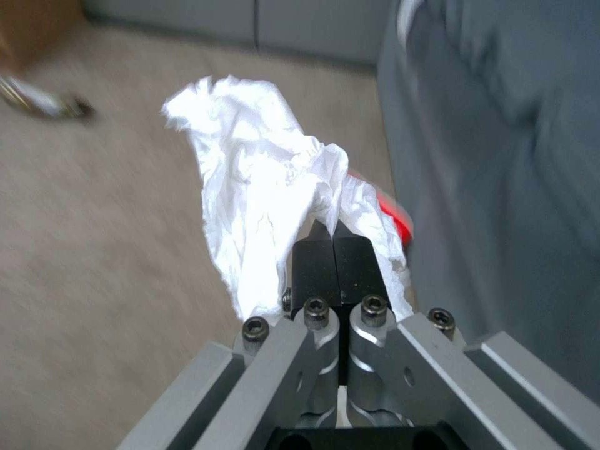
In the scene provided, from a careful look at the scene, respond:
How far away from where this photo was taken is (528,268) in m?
0.23

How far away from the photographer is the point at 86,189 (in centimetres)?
61.9

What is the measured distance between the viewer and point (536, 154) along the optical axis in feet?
0.82

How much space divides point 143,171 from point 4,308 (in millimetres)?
296

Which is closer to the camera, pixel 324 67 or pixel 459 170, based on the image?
pixel 459 170

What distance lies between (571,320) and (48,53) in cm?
116.8

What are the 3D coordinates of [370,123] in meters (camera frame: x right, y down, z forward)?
(0.205, -0.222, 0.902)

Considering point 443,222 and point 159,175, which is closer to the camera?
point 443,222

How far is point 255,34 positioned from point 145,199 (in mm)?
635

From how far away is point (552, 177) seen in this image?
0.766 feet

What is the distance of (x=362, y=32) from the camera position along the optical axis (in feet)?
3.29

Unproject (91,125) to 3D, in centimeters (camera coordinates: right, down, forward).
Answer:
(-51.2, -17.7, 73.1)

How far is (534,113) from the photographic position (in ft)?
0.92

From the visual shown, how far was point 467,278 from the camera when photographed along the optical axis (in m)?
0.29

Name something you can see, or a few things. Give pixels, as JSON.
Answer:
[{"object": "crumpled white paper", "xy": [262, 188]}]

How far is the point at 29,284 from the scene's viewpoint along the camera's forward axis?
49.7 centimetres

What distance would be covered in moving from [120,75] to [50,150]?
290 mm

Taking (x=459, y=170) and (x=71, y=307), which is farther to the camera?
(x=71, y=307)
